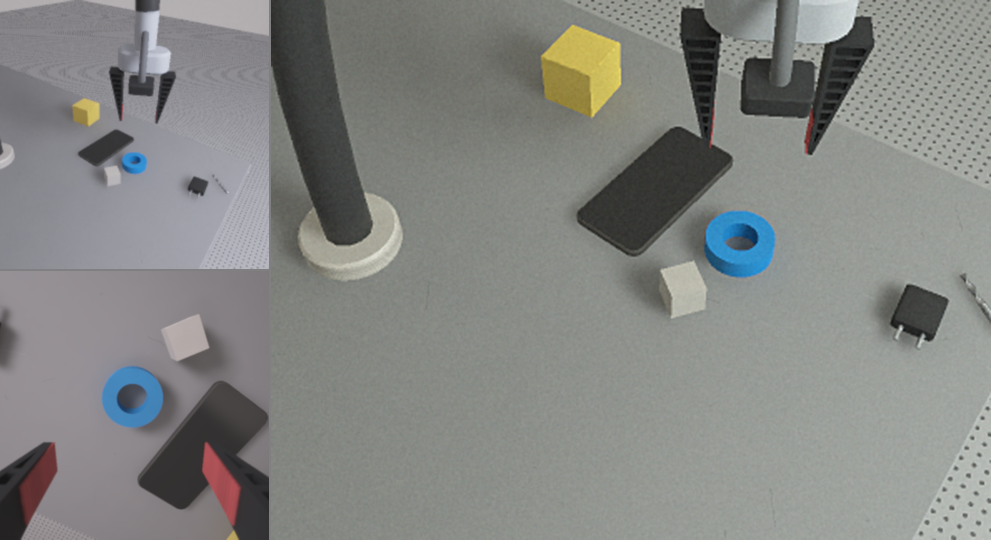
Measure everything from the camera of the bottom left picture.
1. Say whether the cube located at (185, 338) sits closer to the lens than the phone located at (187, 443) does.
Yes
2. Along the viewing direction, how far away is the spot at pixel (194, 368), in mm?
240 millimetres, roughly.
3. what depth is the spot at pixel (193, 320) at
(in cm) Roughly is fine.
Roughly 20 centimetres from the viewpoint.
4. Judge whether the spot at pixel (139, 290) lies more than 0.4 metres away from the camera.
No
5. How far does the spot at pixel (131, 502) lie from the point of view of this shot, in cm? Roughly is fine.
It's roughly 29 centimetres from the lens.
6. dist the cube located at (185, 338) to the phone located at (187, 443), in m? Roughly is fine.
Roughly 0.12 metres in a straight line.
